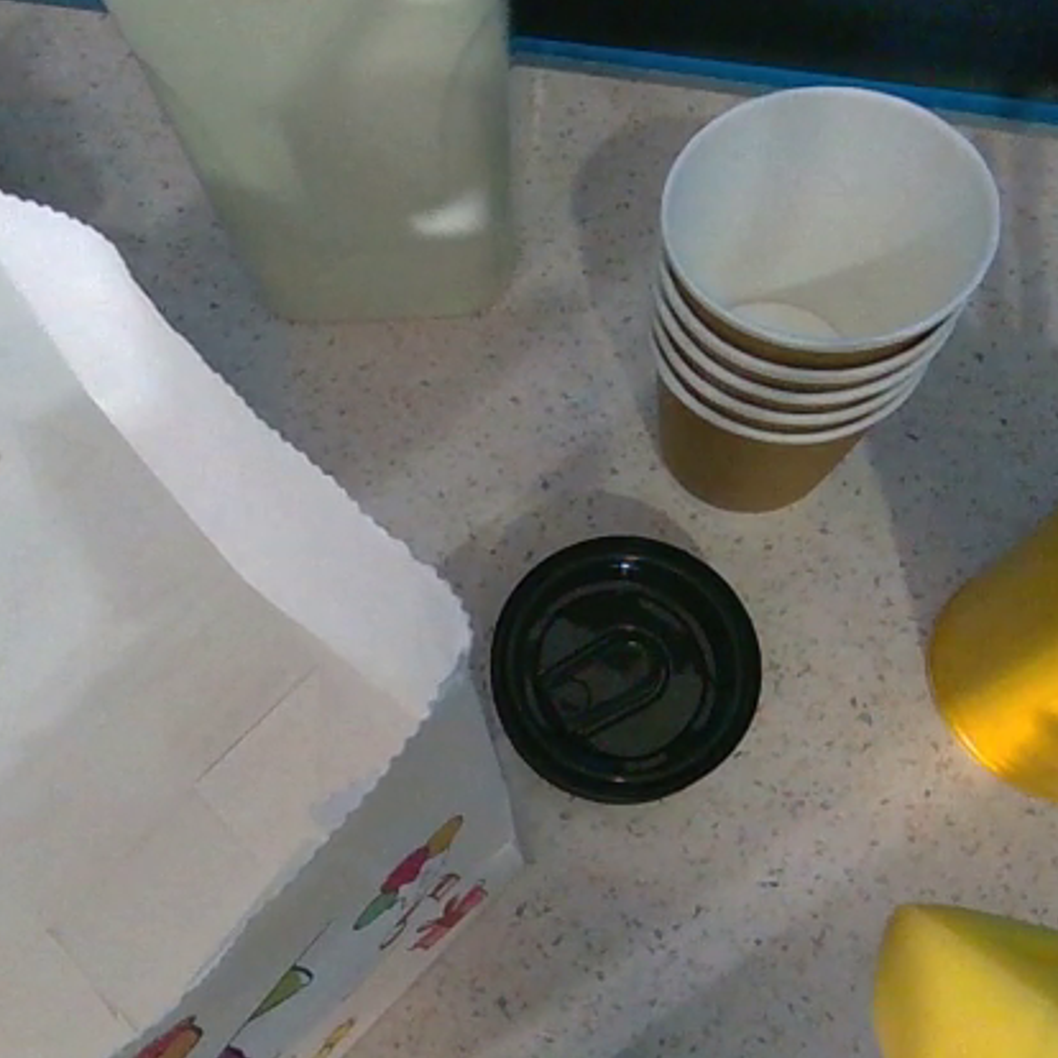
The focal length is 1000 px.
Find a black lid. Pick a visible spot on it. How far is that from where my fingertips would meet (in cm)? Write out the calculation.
Where the fingertips would meet: pixel (422, 959), depth ≈ 9.3 cm
Black lid: pixel (627, 655), depth ≈ 35.2 cm
Ahead = object depth − fingertip depth = 35.2 − 9.3 = 25.9 cm
Right of the fingertips ≈ 7.6 cm
Down from the fingertips ≈ -1.1 cm
Distance = √(ahead² + right² + down²) = √(25.9² + 7.6² + (-1.1)²) = 27.0 cm
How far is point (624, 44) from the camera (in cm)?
49.7
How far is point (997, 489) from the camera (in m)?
0.382
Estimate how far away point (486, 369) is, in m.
0.432
